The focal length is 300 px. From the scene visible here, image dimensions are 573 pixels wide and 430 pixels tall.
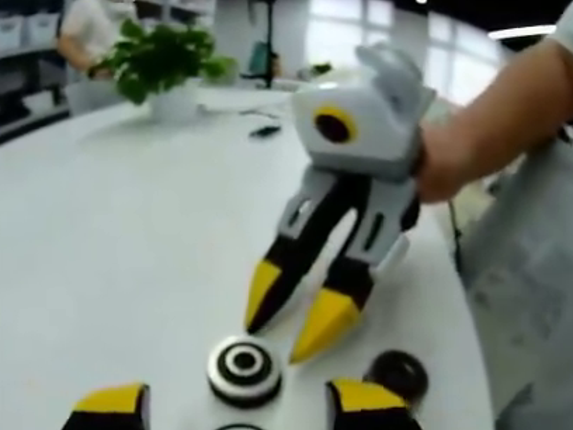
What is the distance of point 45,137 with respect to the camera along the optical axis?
676 millimetres

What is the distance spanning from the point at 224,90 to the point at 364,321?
1.621 meters

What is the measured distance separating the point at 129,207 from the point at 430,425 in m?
0.364

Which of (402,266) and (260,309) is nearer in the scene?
(260,309)

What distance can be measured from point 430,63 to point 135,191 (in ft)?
15.575

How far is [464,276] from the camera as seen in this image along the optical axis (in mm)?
297

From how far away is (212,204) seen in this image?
34.5cm

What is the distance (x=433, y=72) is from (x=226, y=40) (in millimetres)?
3135

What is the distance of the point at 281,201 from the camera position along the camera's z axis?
36.7 cm

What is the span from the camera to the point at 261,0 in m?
1.742

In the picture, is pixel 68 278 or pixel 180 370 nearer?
pixel 180 370

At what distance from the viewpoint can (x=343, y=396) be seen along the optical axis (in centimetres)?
8.9

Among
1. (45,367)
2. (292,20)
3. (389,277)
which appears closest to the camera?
(45,367)

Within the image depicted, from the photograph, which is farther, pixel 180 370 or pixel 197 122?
pixel 197 122

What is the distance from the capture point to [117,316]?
18.0 centimetres

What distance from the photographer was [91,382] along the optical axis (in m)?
0.130

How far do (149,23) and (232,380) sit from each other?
3650 mm

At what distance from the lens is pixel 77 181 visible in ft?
1.243

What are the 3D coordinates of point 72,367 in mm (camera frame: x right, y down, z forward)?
(-132, 95, 134)

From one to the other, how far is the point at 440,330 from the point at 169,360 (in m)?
0.205

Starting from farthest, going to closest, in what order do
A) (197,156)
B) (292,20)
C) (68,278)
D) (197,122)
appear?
(292,20)
(197,122)
(197,156)
(68,278)

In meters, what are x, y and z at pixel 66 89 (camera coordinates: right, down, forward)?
(-0.896, -0.577, 0.941)

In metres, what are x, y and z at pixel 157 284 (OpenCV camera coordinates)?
(-0.101, 0.055, 0.217)
